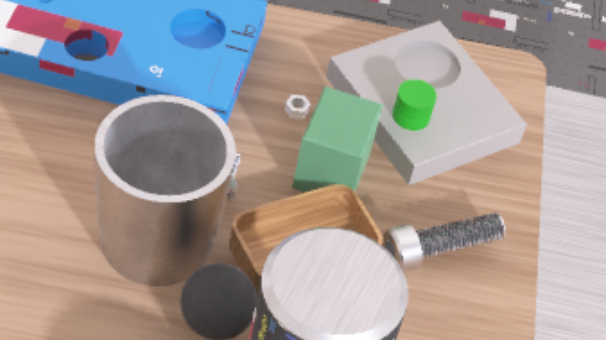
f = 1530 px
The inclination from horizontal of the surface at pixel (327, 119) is 0°.
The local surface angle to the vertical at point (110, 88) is 1°.
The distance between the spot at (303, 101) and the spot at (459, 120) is 9.2 centimetres.
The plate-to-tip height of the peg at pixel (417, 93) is 2.0 centimetres.
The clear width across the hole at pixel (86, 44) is 2.6 centimetres.
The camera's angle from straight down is 41°.
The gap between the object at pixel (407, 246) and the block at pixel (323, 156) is 3.0 centimetres.
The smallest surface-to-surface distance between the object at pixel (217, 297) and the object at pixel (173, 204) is 0.9 centimetres.
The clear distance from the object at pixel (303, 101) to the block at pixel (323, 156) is 1.4 centimetres.
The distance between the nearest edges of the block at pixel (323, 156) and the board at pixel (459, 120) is 0.8 centimetres.
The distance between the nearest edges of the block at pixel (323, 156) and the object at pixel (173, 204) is 5.3 centimetres.
